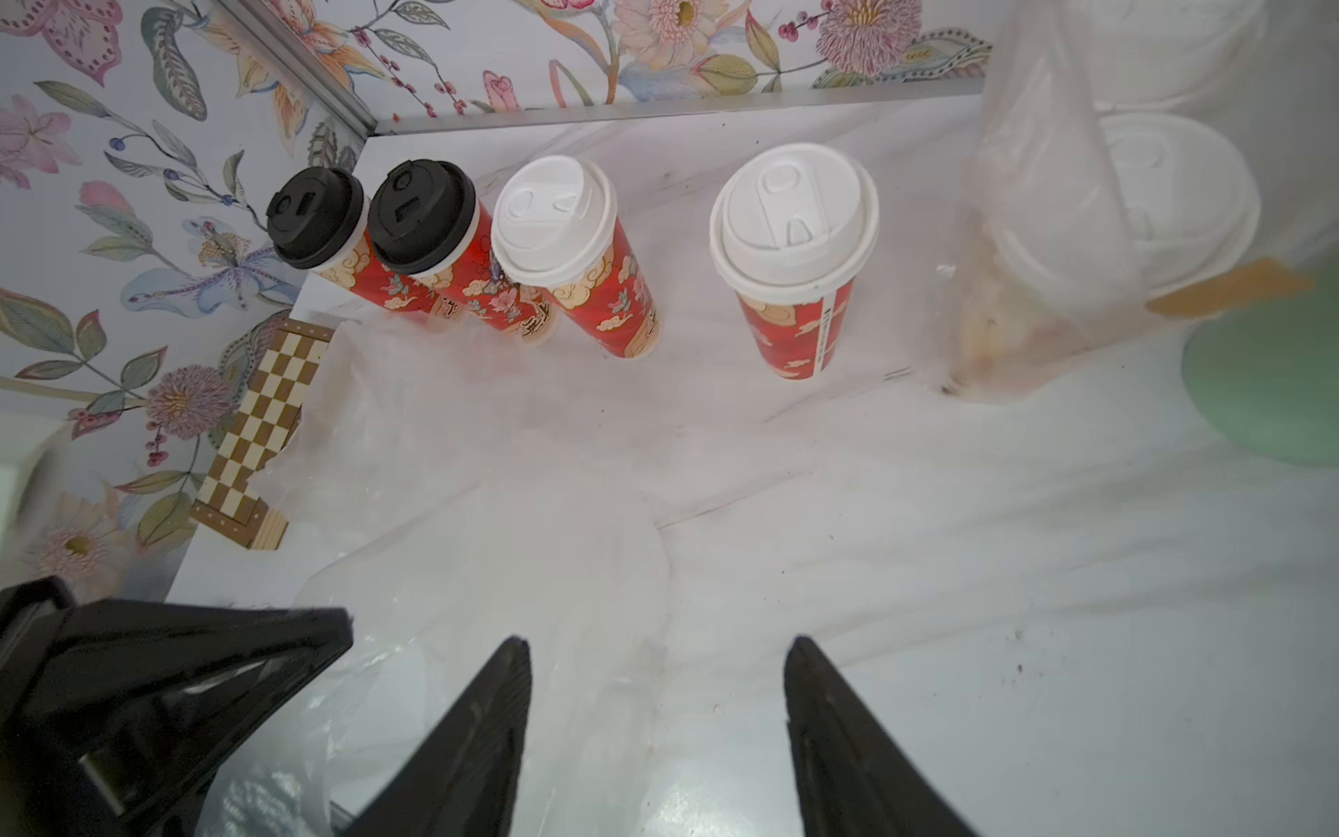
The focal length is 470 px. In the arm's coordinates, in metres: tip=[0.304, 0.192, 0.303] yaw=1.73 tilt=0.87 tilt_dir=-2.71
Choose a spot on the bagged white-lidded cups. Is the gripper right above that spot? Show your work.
Bagged white-lidded cups: at (1160, 195)
Where the gripper would land: (770, 614)
Gap right in the image: about 0.184 m
Gap up in the image: about 0.159 m
Image right, in the arm's axes = (cos(yaw), sin(yaw)) = (cos(1.73), sin(1.73)) = (-0.159, 0.987)
Image up, in the arm's axes = (-sin(yaw), cos(yaw)) = (-0.987, -0.159)
Move = gap right * image right + gap up * image up = 0.184 * (-0.159, 0.987) + 0.159 * (-0.987, -0.159) = (-0.186, 0.156) m
Target = tip + move = (0.304, 0.192) + (-0.186, 0.156) = (0.118, 0.348) m
Length of the move = sqrt((-0.186)^2 + 0.156^2) = 0.243 m
Lined up (within 0.02 m)? 0.243 >= 0.02, so no
